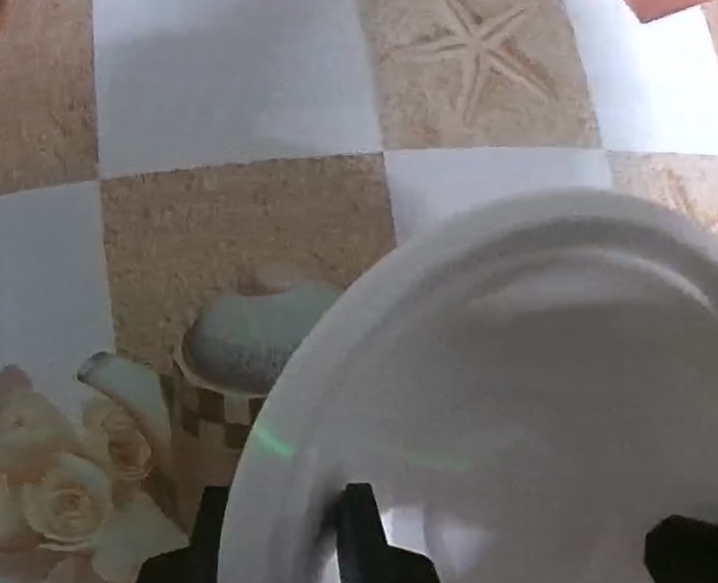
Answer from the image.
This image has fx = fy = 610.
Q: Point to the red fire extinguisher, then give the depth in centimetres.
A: I can't see the red fire extinguisher here.
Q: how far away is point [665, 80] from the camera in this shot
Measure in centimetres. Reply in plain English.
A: The depth is 17.2 cm.
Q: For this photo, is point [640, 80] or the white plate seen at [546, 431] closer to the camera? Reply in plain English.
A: The white plate seen at [546, 431], by the look of it.
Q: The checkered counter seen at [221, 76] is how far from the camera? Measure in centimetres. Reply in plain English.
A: Close to 14.1 cm.
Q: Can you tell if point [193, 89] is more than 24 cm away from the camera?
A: No
